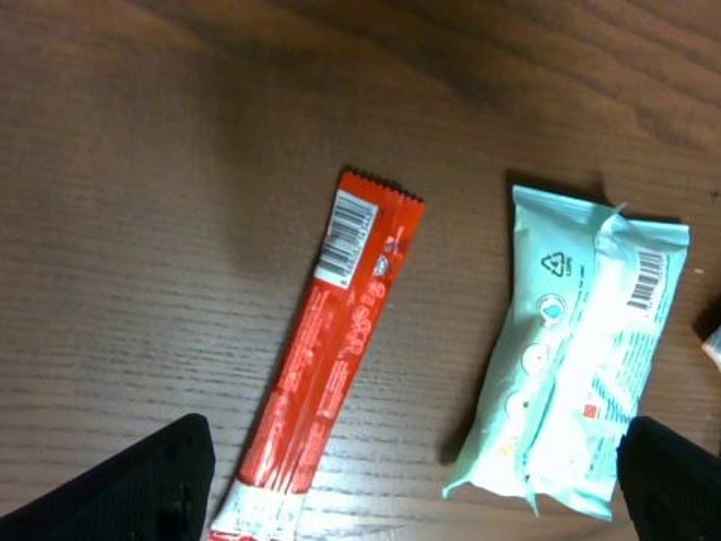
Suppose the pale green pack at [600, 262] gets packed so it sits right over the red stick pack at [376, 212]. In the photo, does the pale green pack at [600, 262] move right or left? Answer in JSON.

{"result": "left"}

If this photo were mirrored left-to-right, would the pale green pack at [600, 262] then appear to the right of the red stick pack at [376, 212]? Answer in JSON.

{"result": "no"}

